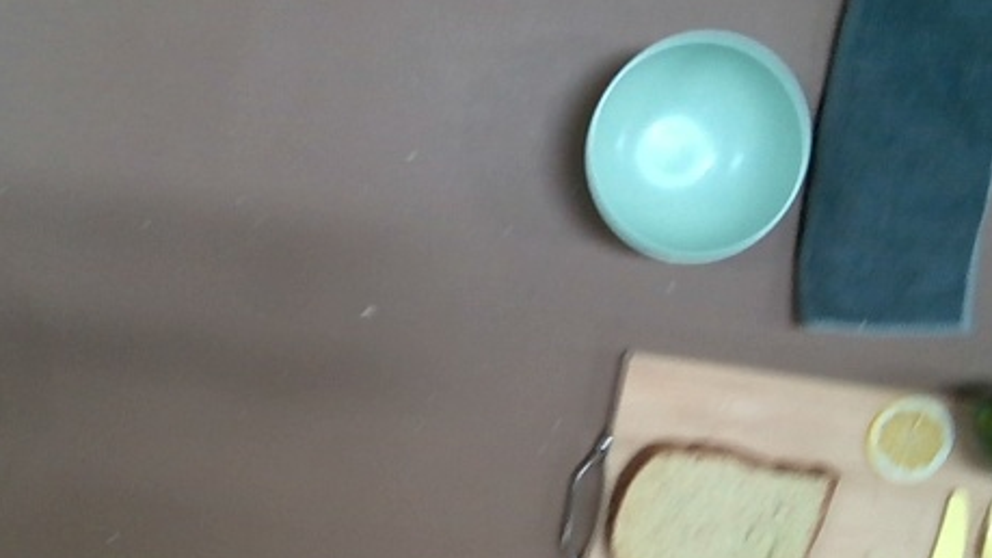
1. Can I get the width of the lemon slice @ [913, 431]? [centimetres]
5.9cm
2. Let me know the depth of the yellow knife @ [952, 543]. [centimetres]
58.9cm
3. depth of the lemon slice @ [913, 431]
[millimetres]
572mm
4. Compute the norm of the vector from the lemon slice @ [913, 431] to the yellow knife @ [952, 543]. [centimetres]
9.3cm
